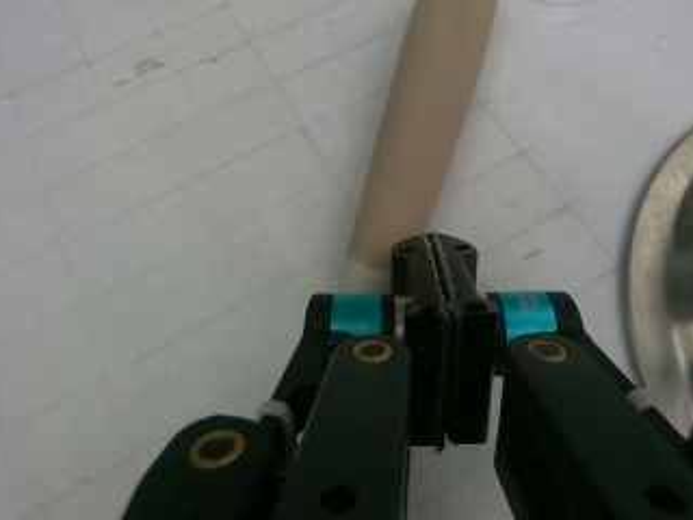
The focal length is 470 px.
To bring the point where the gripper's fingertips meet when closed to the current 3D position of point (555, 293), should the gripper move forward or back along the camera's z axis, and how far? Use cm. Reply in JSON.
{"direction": "back", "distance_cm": 3.7}

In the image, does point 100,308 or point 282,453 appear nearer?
point 282,453

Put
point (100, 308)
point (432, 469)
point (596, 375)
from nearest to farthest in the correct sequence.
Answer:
1. point (596, 375)
2. point (432, 469)
3. point (100, 308)

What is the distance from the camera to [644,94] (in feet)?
0.427

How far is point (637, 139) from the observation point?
12.5cm

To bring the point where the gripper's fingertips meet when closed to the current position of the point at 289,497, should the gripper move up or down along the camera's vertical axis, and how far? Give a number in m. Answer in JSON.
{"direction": "down", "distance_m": 0.017}

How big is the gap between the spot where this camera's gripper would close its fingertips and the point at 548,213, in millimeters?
40

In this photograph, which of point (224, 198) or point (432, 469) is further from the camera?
point (224, 198)

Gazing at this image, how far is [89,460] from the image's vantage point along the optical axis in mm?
106

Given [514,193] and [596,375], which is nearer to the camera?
[596,375]

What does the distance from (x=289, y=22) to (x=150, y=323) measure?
0.103m

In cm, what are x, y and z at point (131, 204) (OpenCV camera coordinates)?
(-5.8, -1.5, 13.1)

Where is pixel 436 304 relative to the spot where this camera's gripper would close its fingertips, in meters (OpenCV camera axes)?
(-0.003, 0.001, -0.038)

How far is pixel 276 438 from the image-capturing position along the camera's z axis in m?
0.063

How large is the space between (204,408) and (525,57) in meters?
0.132

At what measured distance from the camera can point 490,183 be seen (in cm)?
12.3

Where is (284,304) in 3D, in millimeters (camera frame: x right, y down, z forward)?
(-15, 11, 115)

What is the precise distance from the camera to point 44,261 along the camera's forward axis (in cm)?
12.6

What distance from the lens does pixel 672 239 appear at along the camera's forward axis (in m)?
0.109

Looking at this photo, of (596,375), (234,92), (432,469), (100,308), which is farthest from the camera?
(234,92)

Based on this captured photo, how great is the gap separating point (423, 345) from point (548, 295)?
0.074ft

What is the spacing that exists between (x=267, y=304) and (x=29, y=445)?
5.9cm

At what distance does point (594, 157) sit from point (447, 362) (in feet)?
0.280

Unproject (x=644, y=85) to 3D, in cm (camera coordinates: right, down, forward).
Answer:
(8.8, -5.1, 13.1)

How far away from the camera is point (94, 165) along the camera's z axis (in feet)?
0.448

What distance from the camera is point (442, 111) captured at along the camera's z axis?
0.335ft

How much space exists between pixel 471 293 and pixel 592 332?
4.9cm
